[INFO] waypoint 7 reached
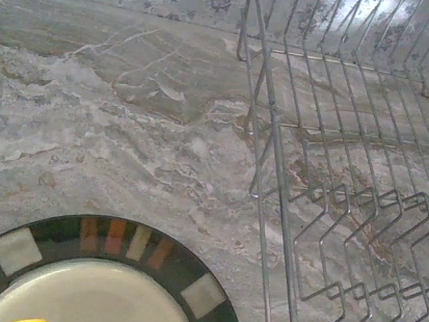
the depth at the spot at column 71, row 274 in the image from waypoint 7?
30.7 cm
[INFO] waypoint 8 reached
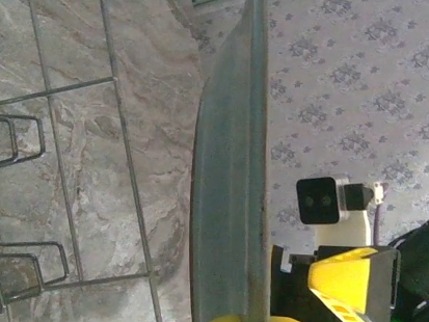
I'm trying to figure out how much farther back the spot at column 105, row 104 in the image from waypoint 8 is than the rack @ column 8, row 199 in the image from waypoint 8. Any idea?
12.4 cm
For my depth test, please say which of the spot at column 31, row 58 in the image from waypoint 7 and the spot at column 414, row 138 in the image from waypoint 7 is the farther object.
The spot at column 414, row 138 in the image from waypoint 7
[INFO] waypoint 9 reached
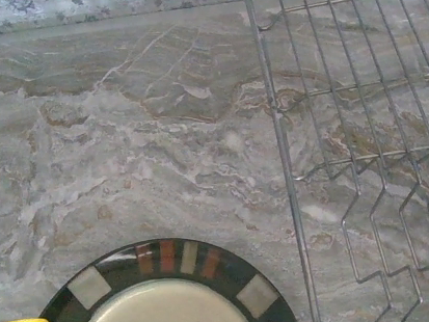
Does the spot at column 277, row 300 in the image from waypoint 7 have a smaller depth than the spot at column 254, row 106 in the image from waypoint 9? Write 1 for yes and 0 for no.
1
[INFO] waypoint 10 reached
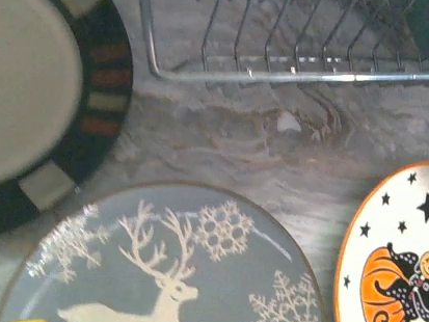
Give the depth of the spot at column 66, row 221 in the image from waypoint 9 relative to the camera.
39.1 cm
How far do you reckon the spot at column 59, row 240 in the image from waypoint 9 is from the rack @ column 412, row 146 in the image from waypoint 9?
34.8 cm
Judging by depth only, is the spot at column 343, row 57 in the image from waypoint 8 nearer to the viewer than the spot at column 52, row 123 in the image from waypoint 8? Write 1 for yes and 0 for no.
0
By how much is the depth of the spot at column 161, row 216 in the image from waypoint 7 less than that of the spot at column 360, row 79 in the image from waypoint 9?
6.1 cm
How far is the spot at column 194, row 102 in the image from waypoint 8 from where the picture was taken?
65.9 cm
